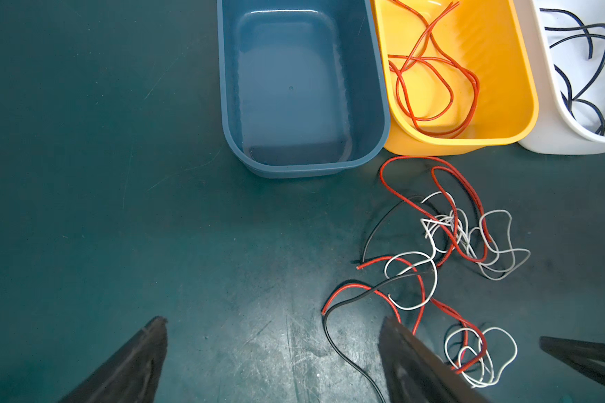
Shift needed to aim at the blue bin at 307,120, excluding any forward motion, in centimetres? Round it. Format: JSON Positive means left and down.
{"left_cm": -5, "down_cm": -4}
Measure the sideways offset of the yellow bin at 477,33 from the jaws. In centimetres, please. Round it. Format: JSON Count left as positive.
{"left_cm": -27}
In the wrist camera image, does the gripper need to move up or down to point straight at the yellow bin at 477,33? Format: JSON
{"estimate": "up"}
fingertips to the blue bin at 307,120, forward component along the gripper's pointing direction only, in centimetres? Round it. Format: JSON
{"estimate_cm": 24}
